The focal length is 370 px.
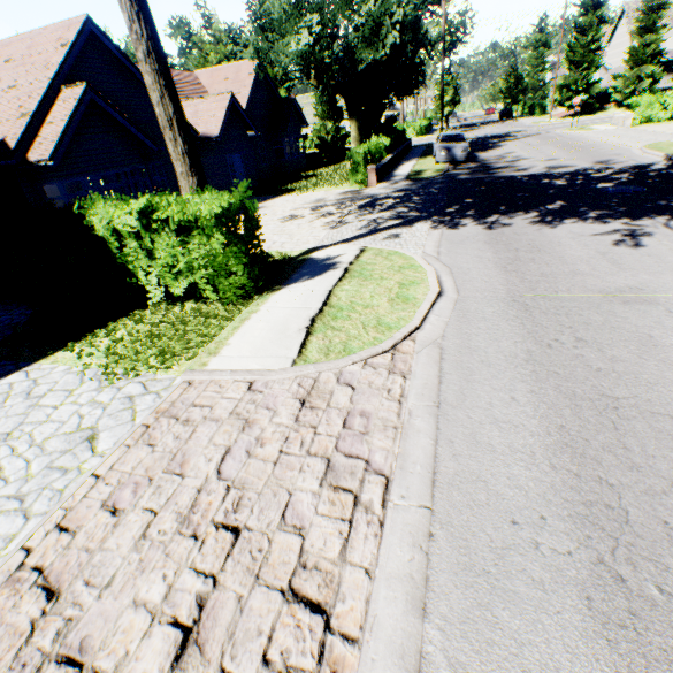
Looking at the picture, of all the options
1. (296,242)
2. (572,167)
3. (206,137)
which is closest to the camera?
(296,242)

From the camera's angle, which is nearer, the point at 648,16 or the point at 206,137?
the point at 206,137

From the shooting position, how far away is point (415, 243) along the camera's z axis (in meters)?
9.75

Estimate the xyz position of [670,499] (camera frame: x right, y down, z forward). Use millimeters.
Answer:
(2737, 1336, 3162)

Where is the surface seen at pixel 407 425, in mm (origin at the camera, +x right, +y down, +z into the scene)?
(787, 979, 4164)

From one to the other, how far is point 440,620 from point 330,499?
4.01ft

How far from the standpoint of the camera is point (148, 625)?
2.70 meters

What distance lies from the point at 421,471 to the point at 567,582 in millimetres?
1298

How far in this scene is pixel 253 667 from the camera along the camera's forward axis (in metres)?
2.46

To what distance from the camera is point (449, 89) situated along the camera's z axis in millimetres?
42705

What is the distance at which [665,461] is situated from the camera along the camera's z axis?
11.4 ft

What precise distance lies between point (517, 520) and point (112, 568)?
3.40 meters

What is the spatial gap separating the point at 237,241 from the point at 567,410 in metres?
5.87

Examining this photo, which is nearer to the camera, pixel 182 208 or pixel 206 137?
pixel 182 208

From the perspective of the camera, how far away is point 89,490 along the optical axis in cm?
388

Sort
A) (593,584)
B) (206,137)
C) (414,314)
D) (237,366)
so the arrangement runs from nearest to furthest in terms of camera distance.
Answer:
(593,584), (237,366), (414,314), (206,137)

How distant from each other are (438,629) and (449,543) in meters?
0.60

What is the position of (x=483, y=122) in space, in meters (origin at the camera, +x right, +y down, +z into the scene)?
(24.68, -36.08, 61.50)

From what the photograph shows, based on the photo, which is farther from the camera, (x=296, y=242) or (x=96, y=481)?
(x=296, y=242)

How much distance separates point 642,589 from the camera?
104 inches

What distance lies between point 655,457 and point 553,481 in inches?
39.6

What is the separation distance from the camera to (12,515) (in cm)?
372

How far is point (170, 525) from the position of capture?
133 inches
